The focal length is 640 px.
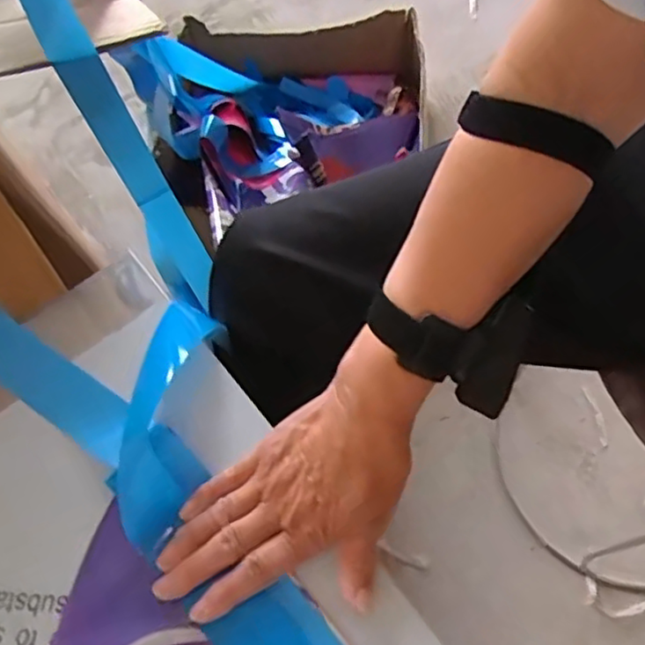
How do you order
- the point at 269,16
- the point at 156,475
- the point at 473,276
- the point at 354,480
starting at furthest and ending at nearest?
the point at 269,16, the point at 156,475, the point at 354,480, the point at 473,276

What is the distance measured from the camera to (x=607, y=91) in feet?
0.951

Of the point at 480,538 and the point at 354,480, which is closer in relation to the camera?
the point at 354,480

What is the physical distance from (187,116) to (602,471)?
74.0cm

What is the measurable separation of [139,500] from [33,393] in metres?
0.111

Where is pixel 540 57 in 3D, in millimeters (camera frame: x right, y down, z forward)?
(105, -127, 293)

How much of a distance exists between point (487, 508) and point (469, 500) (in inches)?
1.00

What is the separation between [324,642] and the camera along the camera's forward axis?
380 millimetres

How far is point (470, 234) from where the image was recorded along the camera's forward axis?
331 millimetres

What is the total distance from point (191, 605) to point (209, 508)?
5.3 cm

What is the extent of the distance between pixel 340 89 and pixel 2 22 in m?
0.564

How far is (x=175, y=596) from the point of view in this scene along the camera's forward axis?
0.394 metres

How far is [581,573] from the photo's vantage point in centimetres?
77.0

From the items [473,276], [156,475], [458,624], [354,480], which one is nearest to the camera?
[473,276]

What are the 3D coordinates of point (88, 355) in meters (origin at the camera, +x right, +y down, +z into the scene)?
(-0.161, 0.022, 0.463)

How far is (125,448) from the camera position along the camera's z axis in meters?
0.421

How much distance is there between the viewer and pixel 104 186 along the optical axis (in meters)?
1.063

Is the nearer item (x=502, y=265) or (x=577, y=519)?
(x=502, y=265)

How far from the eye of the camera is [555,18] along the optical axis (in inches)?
11.26

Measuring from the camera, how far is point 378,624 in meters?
0.381

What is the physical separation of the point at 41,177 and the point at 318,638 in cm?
94.5

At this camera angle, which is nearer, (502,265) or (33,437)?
(502,265)

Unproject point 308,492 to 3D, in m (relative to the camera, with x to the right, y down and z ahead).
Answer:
(-0.007, 0.097, 0.380)
